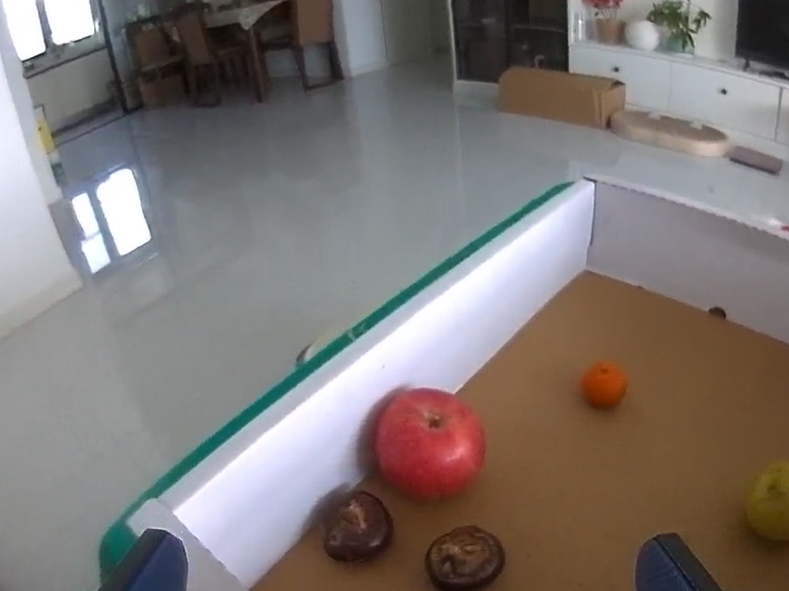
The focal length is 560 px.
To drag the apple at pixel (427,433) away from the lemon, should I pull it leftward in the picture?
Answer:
yes
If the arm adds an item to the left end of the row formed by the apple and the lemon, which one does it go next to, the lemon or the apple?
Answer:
the apple
